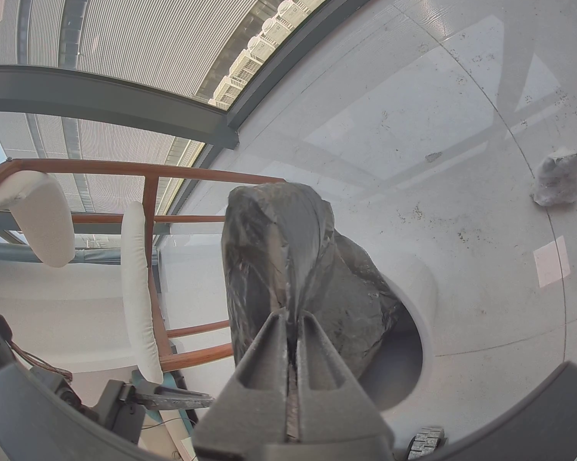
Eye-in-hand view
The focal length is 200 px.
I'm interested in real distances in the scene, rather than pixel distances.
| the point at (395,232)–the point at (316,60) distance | 0.575 meters |
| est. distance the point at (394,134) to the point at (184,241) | 1.471 meters |
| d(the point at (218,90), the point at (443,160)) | 0.844 meters |
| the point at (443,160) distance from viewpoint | 0.308 meters |
